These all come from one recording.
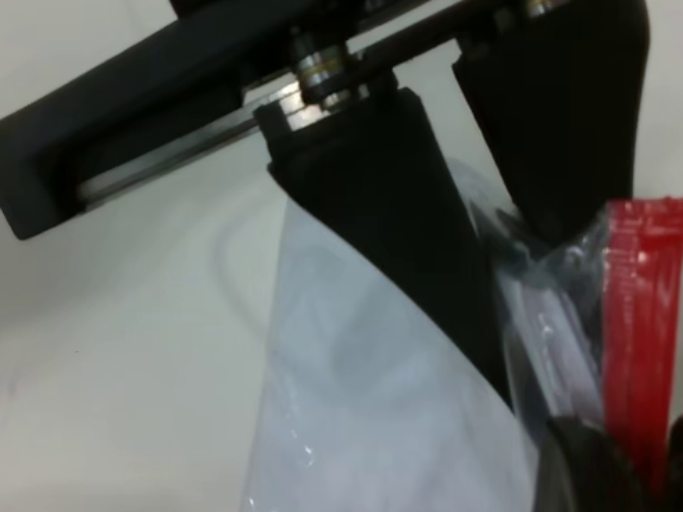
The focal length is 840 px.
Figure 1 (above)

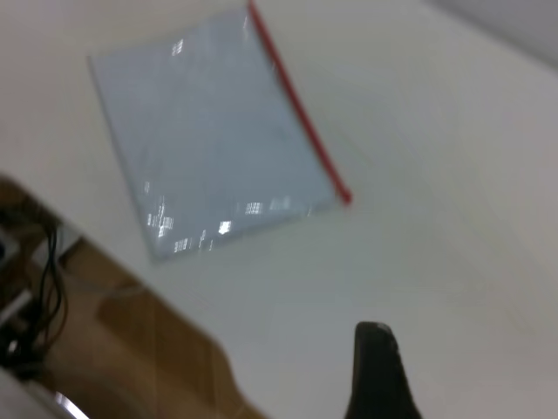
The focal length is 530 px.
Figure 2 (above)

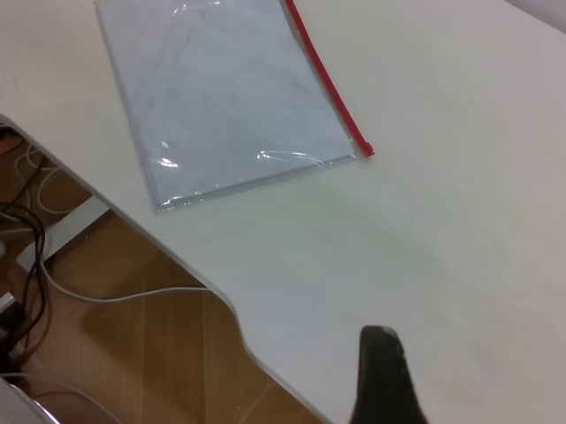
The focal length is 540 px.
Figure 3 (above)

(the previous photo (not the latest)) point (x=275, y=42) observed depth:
73 centimeters
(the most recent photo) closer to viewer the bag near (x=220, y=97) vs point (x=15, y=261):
the bag near (x=220, y=97)
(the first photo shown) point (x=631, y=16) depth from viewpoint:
14 centimeters
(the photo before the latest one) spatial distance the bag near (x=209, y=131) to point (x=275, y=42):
17 centimeters
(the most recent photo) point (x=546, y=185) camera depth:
58 centimeters
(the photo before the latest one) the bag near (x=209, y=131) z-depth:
66 centimeters
